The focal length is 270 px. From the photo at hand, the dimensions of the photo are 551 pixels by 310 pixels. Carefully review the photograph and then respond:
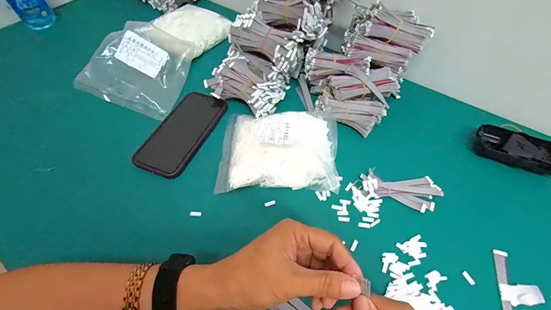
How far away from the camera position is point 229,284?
205mm

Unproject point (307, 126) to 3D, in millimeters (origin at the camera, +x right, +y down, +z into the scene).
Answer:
(47, -41, 394)

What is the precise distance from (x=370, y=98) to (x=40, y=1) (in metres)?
0.760

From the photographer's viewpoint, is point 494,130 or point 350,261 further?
point 494,130

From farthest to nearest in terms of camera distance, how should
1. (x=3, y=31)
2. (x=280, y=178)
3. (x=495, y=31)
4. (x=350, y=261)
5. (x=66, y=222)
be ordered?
(x=66, y=222) → (x=3, y=31) → (x=495, y=31) → (x=280, y=178) → (x=350, y=261)

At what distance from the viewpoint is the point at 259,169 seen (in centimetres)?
35.1

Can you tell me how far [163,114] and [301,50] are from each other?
0.266 metres

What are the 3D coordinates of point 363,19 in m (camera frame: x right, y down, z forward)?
(0.135, -0.208, 0.408)

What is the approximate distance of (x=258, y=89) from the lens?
400 millimetres

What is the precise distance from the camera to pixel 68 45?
2.402ft

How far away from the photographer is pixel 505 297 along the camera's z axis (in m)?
0.284

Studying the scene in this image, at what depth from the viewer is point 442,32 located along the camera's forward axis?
427mm

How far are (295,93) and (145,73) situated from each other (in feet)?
0.863

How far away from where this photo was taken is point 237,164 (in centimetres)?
34.7

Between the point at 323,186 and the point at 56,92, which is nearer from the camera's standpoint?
the point at 323,186

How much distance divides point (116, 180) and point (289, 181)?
797 millimetres

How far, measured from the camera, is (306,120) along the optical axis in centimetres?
40.4

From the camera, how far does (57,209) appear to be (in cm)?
85.0

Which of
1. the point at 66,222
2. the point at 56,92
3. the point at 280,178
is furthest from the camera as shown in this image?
the point at 66,222

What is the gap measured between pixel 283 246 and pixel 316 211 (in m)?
0.129

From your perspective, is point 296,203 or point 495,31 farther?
point 495,31

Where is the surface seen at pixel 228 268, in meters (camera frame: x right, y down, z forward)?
(-0.038, 0.092, 0.216)
